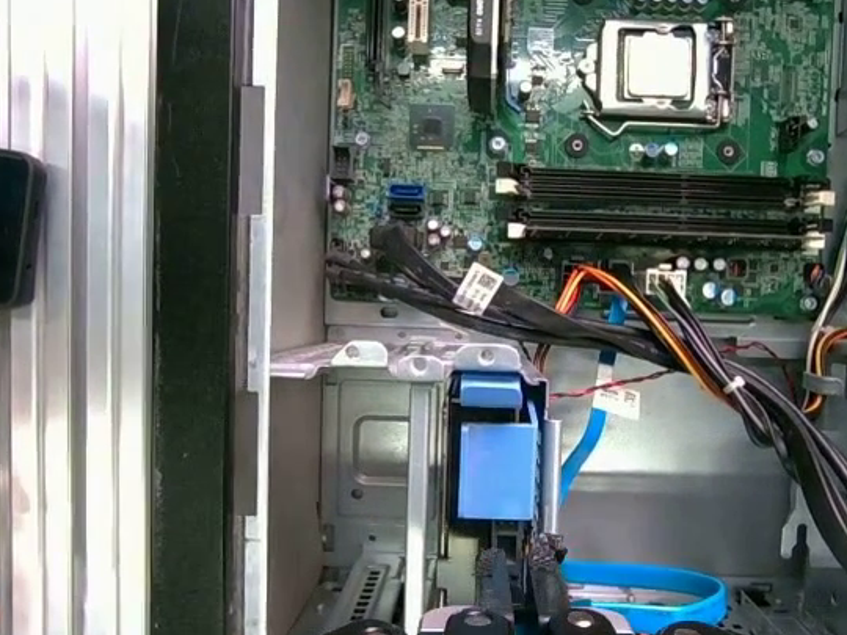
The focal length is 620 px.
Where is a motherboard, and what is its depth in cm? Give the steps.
Position in the image: (551, 110)
Edge pixels: (332, 127), (828, 134)
Size in pixels = √((828 − 332)² + (134 − 127)²) = 496 px
Physical size ≈ 24.3 cm
Depth = focal length × physical size ÷ size in pixels = 620 × 24.3 ÷ 496 = 30.4 cm
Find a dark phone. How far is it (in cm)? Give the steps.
Position in the image: (11, 176)
Edge pixels: (12, 152), (12, 306)
Size in pixels = 306 − 152 = 154 px
Physical size ≈ 7.7 cm
Depth = focal length × physical size ÷ size in pixels = 620 × 7.7 ÷ 154 = 31.0 cm
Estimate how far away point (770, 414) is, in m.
0.253
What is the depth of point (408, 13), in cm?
29.5
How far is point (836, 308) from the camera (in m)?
0.297
